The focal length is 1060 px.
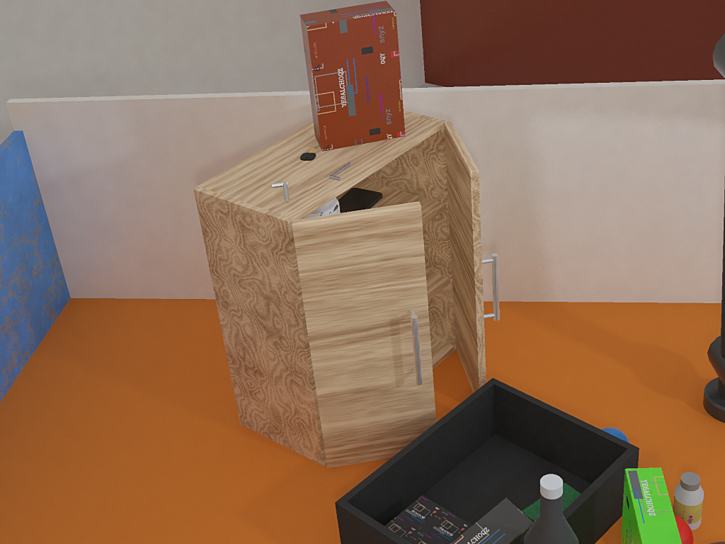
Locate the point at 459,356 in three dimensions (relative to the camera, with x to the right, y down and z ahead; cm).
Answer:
(19.7, 17.3, 215.7)

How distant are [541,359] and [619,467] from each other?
46.8 centimetres

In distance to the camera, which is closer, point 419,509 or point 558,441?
point 419,509

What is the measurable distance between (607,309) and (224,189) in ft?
3.027

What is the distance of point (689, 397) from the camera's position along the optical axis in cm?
198.7

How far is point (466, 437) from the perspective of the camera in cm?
187.4

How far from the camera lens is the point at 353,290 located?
5.632 ft

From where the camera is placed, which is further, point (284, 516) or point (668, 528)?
point (284, 516)

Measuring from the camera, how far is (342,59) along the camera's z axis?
1.771 metres

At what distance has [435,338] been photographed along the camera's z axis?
2.195 meters

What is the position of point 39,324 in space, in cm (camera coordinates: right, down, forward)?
(-71.4, 11.5, 233.2)

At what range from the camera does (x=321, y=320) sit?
5.704 ft

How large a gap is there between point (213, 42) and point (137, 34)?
390mm

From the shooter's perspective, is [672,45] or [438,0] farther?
[438,0]

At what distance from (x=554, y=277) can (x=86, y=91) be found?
2124 mm

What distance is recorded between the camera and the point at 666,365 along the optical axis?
2.071 meters

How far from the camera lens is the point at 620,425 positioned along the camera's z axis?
1.938 metres
